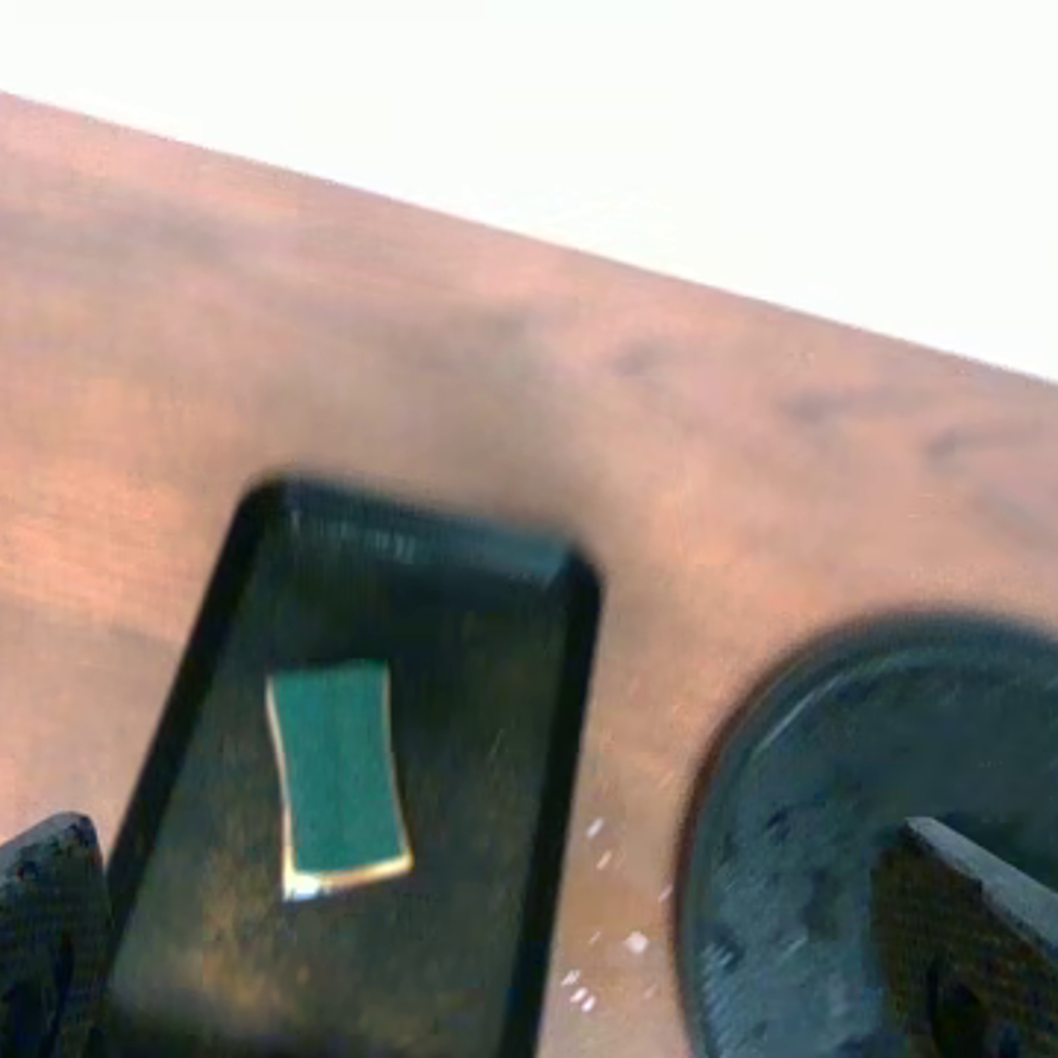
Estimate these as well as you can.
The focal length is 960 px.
the green sponge at 330,724 real-world length = 0.094 meters.
